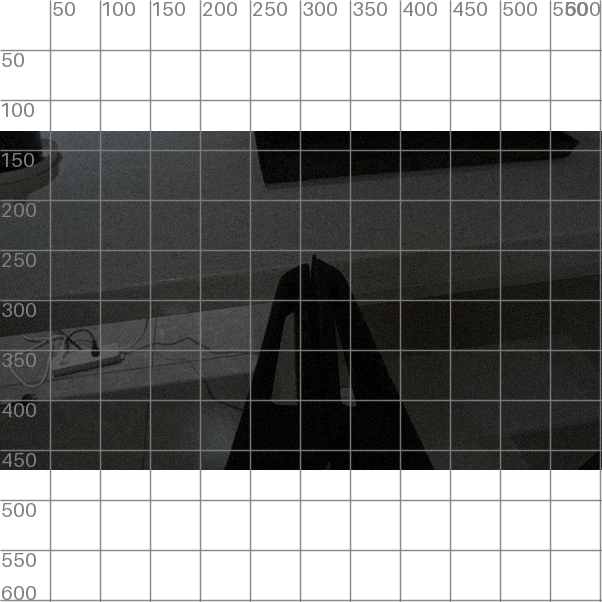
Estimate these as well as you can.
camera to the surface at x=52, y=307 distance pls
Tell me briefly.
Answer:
Depth: 12.3 inches.
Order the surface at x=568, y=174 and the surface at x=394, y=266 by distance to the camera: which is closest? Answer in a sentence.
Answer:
The surface at x=394, y=266 is closer to the camera.
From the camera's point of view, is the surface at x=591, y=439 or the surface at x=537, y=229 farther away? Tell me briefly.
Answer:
Looks like the surface at x=591, y=439.
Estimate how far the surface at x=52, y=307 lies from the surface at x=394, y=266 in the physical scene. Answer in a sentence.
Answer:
The distance is about 11.0 inches.
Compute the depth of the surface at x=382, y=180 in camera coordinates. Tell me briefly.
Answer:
Around 16.9 inches.
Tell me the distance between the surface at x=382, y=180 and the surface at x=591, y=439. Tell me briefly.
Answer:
Looks like 28.8 inches.
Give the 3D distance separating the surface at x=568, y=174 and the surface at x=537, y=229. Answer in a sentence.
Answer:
The distance is about 4.7 inches.
